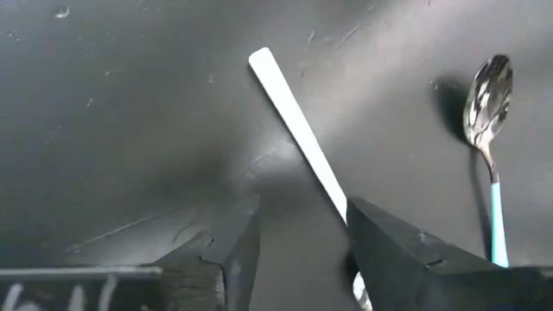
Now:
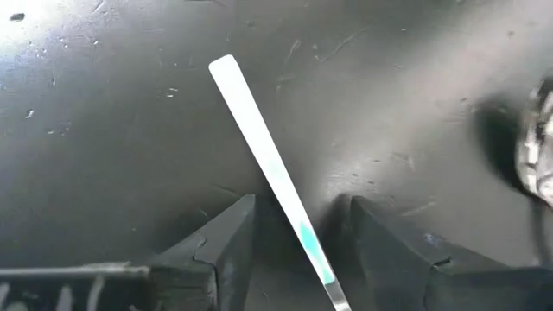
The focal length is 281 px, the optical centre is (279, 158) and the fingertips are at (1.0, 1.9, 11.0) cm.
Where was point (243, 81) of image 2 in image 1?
[278, 70]
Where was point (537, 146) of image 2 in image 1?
[475, 112]
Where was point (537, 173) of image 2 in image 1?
[475, 131]
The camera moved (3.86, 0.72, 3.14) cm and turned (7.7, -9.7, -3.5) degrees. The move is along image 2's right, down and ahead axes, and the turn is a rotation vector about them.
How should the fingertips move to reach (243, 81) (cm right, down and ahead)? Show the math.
Same point in image 1: (278, 70)
Lens distortion: small
Corrected for the turn = (278, 70) rotated by (-7.7, 9.7, 3.5) degrees = (329, 111)
Disparity in x = 329 - 243 = 86 px
Pixels from centre = 329 - 279 = 50 px
Depth = (focal length * move right - pixels from centre * move ahead) / disparity = (281 * 3.86 - 50 * 3.14) / 86 = (1084.66 - 157) / 86 = 927.66 / 86 = 10.8 cm
Right of the camera = (x - centre x) * depth / focal length = (243 - 279) * 10.8 / 281 = -1.4 cm
Down from the camera = (y - centre y) * depth / focal length = (81 - 158) * 10.8 / 281 = -3.0 cm
Offset = (right, down, depth) - fingertips = (-1.4, -3.0, 10.8) - (1.0, 1.9, 11.0) = (-2.4, -4.9, -0.2) cm
Between the fingers? no
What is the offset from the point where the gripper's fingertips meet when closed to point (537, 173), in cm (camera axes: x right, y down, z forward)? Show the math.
Same point in image 1: (475, 131)
Lens distortion: small
Corrected for the turn = (475, 131) rotated by (-7.7, 9.7, 3.5) degrees = (556, 183)
Disparity in x = 556 - 537 = 19 px
Pixels from centre = 556 - 279 = 277 px
Depth = (focal length * move right - pixels from centre * move ahead) / disparity = (281 * 3.86 - 277 * 3.14) / 19 = (1084.66 - 869.78) / 19 = 214.88 / 19 = 11.3 cm
Right of the camera = (x - centre x) * depth / focal length = (537 - 279) * 11.3 / 281 = 10.4 cm
Down from the camera = (y - centre y) * depth / focal length = (173 - 158) * 11.3 / 281 = 0.6 cm
Offset = (right, down, depth) - fingertips = (10.4, 0.6, 11.3) - (1.0, 1.9, 11.0) = (9.4, -1.3, 0.3) cm
Between the fingers? no
